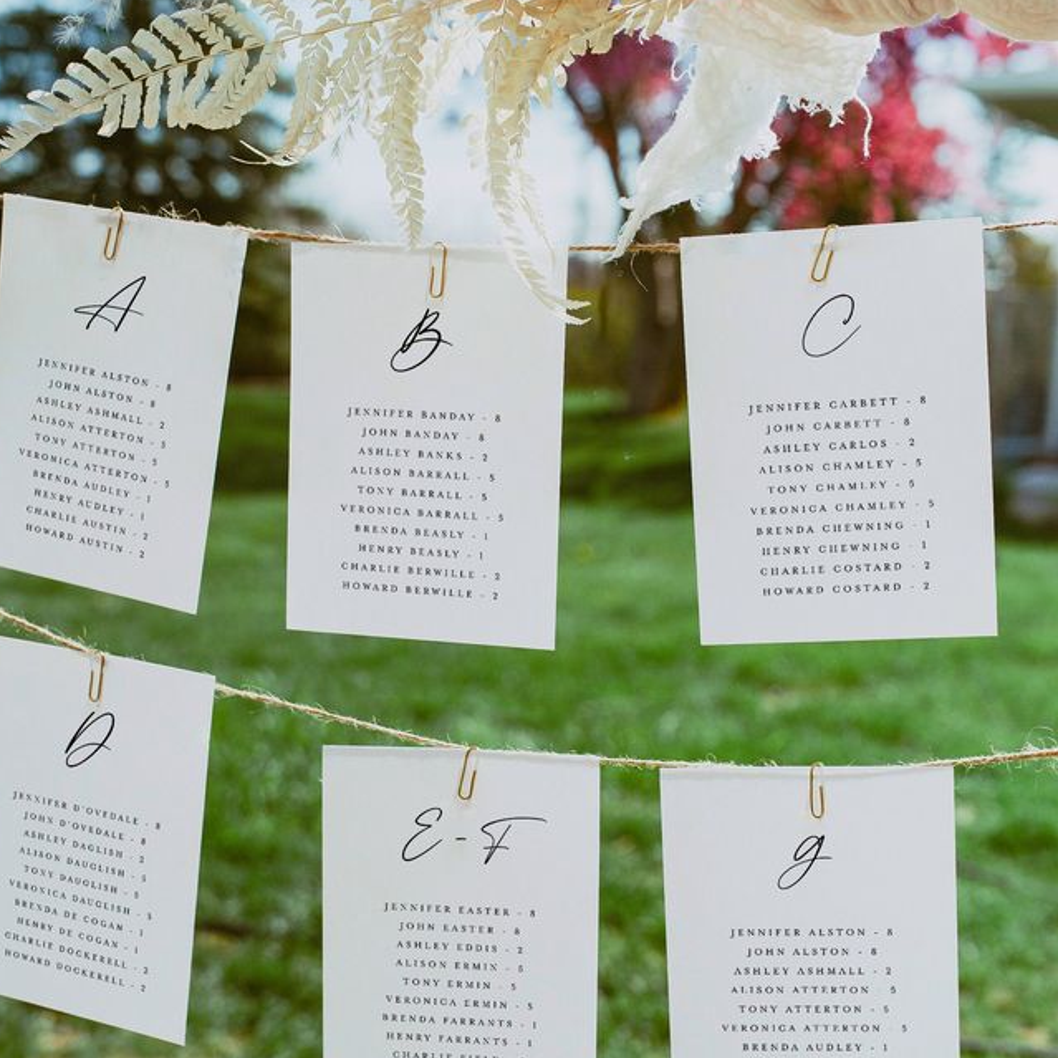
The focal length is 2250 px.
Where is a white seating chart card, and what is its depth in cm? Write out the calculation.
Location: (841, 434)
Opposite edges: (831, 232), (848, 636)
Apparent size = sqrt((848 - 831)^2 + (636 - 232)^2) = 404 px
Actual size: about 17.7 cm
Distance from the camera = focal length * actual size / apparent size = 2250 * 17.7 / 404 = 98.6 cm
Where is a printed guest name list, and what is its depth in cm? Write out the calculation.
Location: (106, 398)
Opposite edges: (93, 586), (116, 219)
Apparent size = sqrt((116 - 93)^2 + (586 - 219)^2) = 368 px
Actual size: about 17.3 cm
Distance from the camera = focal length * actual size / apparent size = 2250 * 17.3 / 368 = 105.8 cm
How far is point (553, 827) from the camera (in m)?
1.036
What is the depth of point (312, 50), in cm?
96.7
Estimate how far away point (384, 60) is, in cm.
96.8
